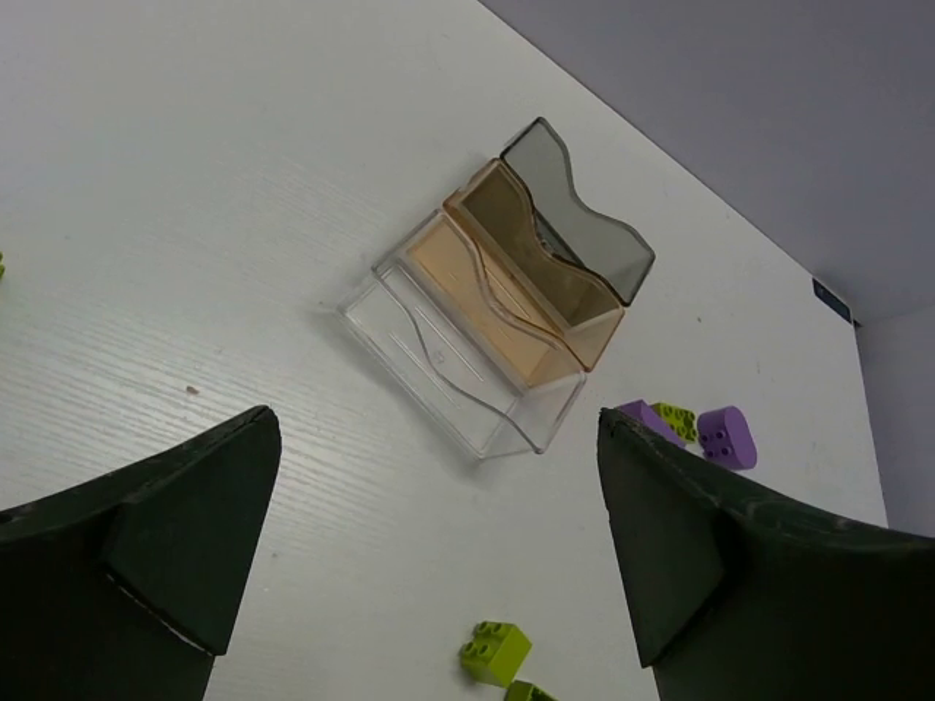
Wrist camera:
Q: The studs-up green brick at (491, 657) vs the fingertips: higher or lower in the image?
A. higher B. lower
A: B
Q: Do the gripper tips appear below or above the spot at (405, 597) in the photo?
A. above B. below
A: A
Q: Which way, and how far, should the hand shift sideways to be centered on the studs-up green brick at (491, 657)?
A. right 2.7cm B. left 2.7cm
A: A
